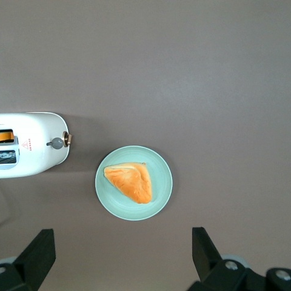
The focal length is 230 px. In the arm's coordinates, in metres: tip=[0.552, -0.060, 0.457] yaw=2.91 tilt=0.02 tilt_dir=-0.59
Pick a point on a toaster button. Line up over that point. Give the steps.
Toaster button: at (55, 143)
Spot straight below the gripper: (140, 145)
Offset right in the picture ≈ -0.168 m
Offset up in the picture ≈ 0.023 m
Picture right, in the arm's axes = (cos(yaw), sin(yaw)) = (cos(2.91), sin(2.91)) = (-0.973, 0.230)
Picture up, in the arm's axes = (-sin(yaw), cos(yaw)) = (-0.230, -0.973)
Move = offset right × picture right + offset up × picture up = -0.168 × (-0.973, 0.230) + 0.023 × (-0.230, -0.973) = (0.158, -0.061) m
New position = tip + move = (0.552, -0.060) + (0.158, -0.061) = (0.710, -0.121) m
Length of the move = √(0.158² + (-0.061)²) = 0.169 m
Lined up to begin with (within 0.02 m)? 0.169 ≥ 0.02, so no
